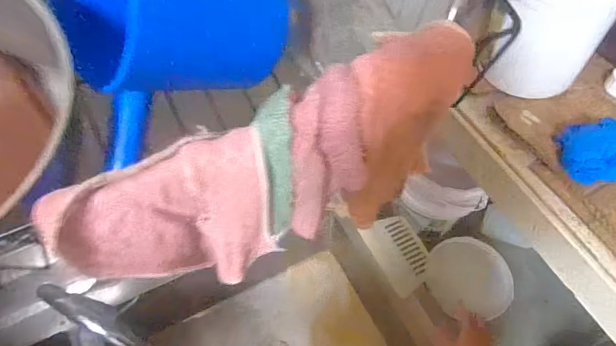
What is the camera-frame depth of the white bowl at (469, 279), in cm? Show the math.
Edge pixels: (425, 279), (513, 279)
Real span parallel to the image plane ≈ 20.7 cm
Apparent span = 513 - 425 = 88 px
Focal length ≈ 350 px
Depth = focal length × real span / apparent span = 350 × 20.7 / 88 = 82.3 cm
